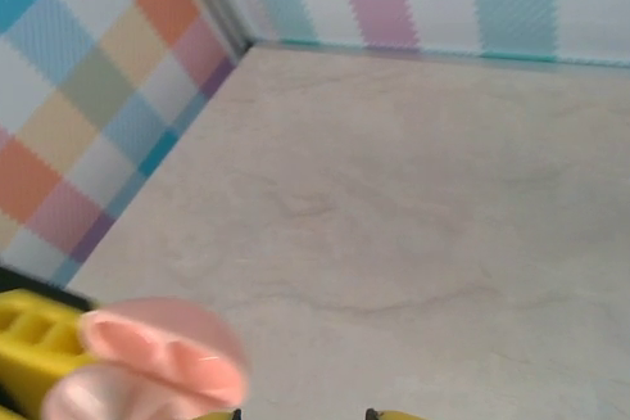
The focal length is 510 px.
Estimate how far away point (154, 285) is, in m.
0.637
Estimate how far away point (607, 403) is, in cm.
37.1
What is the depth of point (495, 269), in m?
0.462
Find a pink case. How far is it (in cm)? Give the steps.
Pixel: (170, 367)
Edges: (44, 399), (234, 335)
Size in pixels = sqrt((234 - 44)^2 + (399 - 335)^2) = 200 px
Actual size ≈ 5.0 cm
Distance from the camera = focal length * actual size / size in pixels = 510 * 5.0 / 200 = 12.8 cm
